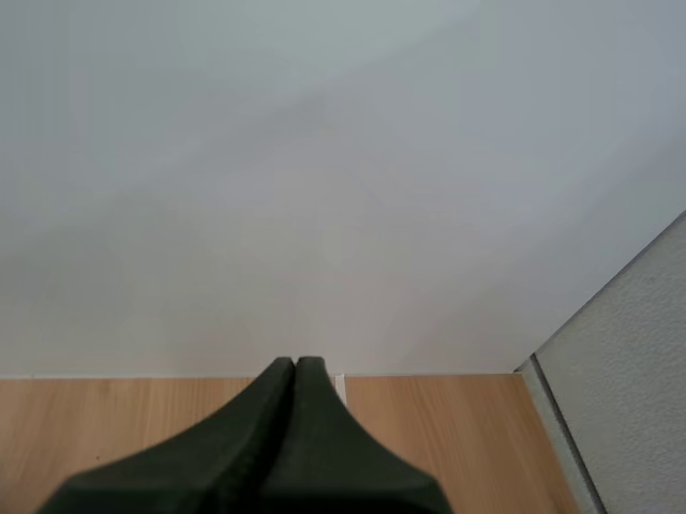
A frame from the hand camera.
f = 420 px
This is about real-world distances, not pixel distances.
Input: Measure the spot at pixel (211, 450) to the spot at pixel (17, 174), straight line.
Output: 29.1 cm
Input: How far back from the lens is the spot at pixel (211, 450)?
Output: 6.0 cm
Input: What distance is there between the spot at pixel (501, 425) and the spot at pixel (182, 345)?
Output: 40.7 cm
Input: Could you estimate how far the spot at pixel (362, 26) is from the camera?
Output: 22.4 cm
